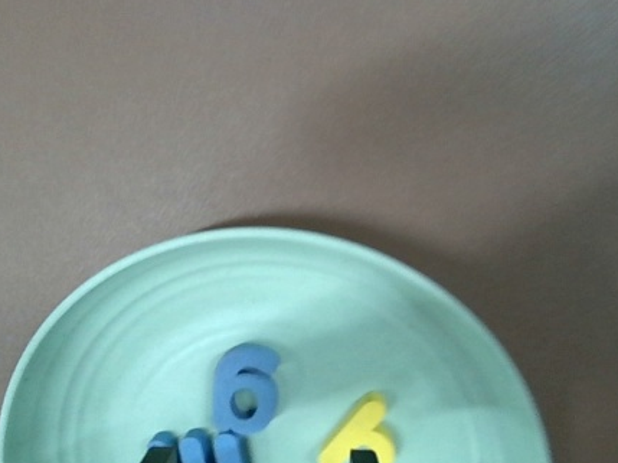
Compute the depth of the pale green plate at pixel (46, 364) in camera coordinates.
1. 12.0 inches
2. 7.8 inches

2

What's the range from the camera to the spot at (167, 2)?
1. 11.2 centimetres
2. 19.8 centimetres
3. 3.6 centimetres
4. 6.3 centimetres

2

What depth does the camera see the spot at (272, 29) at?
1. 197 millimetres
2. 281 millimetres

1

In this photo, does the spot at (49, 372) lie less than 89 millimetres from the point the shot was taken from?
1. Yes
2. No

2

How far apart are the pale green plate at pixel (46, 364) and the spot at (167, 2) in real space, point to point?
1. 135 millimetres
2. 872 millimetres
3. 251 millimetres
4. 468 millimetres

1

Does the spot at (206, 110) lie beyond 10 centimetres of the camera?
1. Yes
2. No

1

